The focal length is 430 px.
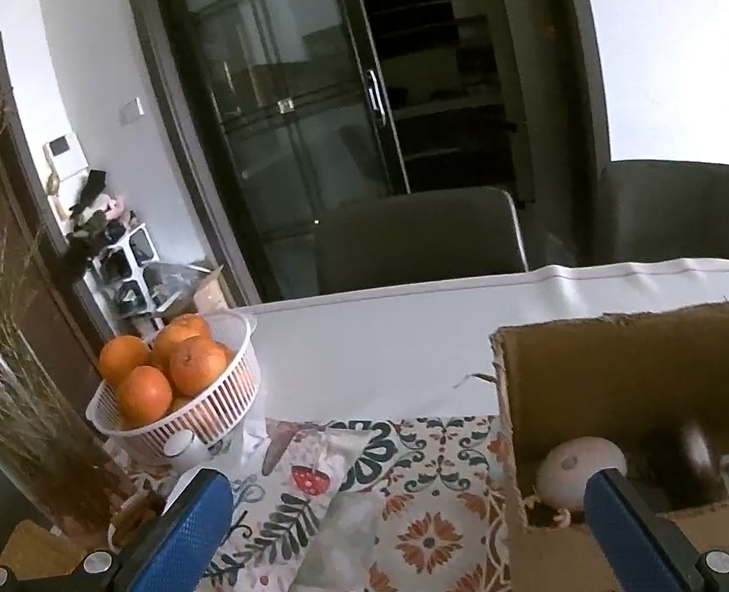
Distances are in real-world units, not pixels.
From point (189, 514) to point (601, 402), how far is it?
0.959 ft

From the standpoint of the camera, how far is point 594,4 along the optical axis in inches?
37.61

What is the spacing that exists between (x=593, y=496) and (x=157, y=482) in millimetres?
483

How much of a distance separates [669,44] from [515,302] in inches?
46.77

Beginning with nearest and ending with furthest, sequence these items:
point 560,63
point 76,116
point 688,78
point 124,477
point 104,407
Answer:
point 124,477
point 104,407
point 688,78
point 560,63
point 76,116

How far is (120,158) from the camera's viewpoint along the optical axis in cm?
161.3

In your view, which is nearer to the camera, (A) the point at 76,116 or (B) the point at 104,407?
(B) the point at 104,407

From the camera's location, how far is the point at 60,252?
1547mm

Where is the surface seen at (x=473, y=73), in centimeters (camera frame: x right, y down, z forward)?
(38.9, -87.0, 145.2)

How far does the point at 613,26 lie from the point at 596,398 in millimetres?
1305

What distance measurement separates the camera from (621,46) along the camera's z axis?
1.00 m

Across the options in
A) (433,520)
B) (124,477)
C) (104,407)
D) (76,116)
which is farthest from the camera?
(76,116)

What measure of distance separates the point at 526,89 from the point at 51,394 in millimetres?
1599

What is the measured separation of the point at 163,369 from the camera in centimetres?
46.5

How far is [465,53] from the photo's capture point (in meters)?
1.42

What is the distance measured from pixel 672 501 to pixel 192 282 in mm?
1753

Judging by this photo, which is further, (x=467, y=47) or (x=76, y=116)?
(x=76, y=116)

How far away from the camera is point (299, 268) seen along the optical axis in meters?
1.87

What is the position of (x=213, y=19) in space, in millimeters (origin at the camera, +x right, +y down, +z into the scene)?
(-611, -1098, 1349)

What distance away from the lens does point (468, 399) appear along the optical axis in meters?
0.43

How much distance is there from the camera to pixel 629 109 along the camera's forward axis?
3.603ft

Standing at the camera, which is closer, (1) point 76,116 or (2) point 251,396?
(2) point 251,396

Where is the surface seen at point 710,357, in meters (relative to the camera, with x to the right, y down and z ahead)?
(0.252, 0.037, 0.236)
